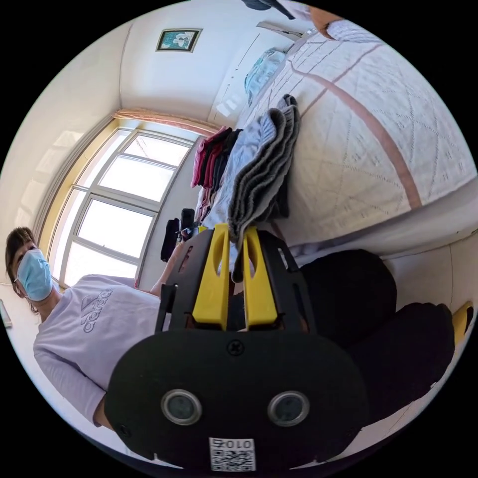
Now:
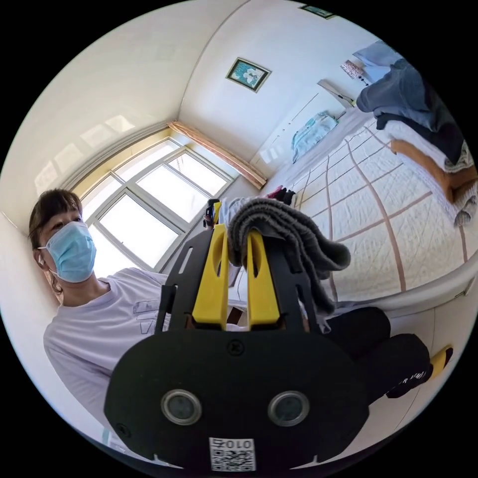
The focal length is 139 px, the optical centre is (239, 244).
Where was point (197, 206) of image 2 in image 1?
[163, 181]
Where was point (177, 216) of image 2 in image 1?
[146, 200]
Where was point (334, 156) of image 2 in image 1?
[280, 78]
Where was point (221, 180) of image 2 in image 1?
[182, 147]
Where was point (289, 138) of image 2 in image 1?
[241, 84]
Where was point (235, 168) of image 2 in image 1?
[191, 130]
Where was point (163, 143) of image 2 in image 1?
[113, 135]
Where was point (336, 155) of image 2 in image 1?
[281, 77]
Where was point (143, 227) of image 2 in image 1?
[117, 223]
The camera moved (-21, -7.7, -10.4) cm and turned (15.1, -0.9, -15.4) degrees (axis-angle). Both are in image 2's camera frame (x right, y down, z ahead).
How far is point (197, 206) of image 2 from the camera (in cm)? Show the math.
In image 1: (163, 181)
Lens distortion: too large to triangulate
Estimated depth ≈ 212.6 cm
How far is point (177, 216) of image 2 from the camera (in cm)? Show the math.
In image 1: (146, 200)
Lens distortion: too large to triangulate
Estimated depth ≈ 189.2 cm
